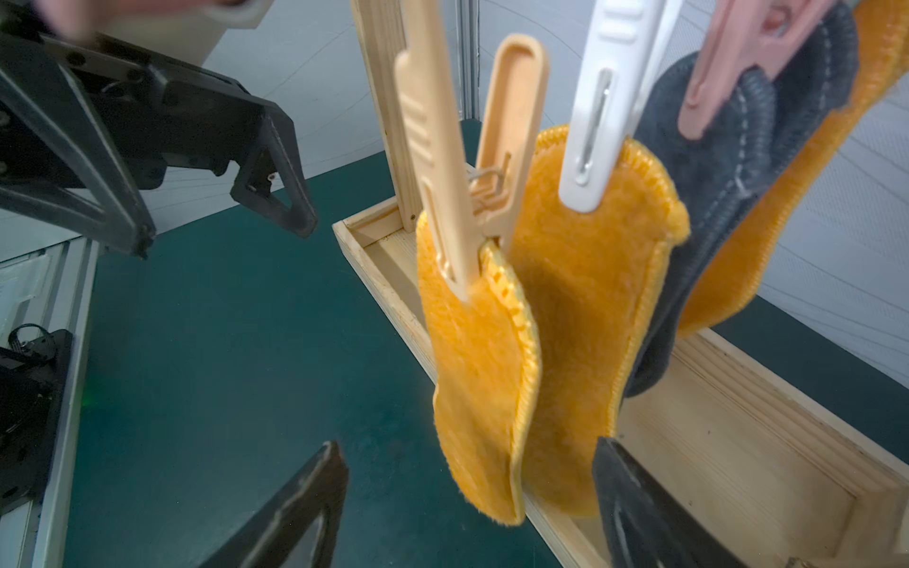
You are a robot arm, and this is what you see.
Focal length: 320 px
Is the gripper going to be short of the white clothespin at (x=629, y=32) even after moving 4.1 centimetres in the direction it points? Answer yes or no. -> no
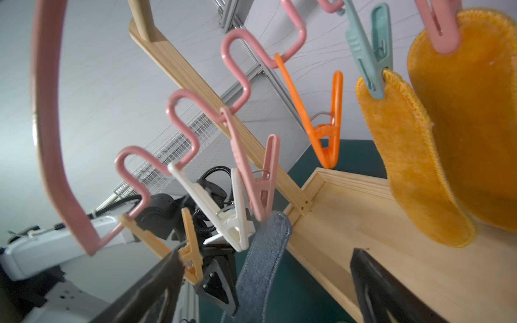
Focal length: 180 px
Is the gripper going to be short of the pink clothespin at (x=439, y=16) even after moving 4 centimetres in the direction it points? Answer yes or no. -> yes
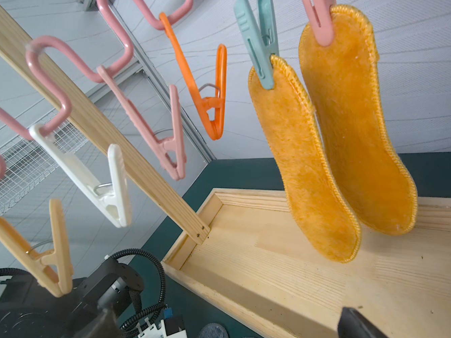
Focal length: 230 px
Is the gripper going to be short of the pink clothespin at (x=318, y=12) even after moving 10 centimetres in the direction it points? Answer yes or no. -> yes
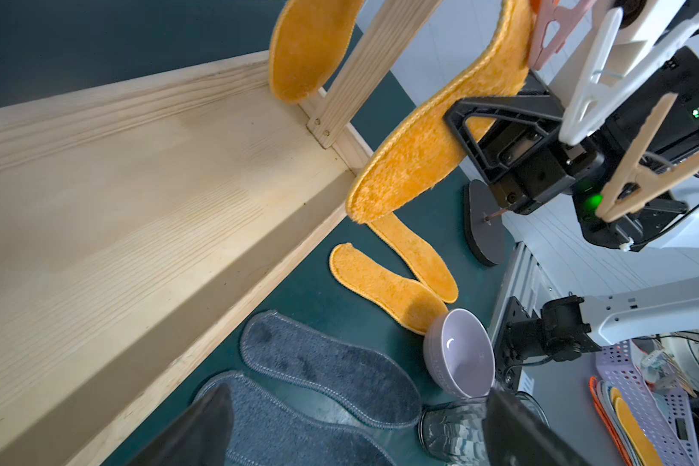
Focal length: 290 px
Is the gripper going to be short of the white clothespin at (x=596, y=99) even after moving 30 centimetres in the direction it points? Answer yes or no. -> no
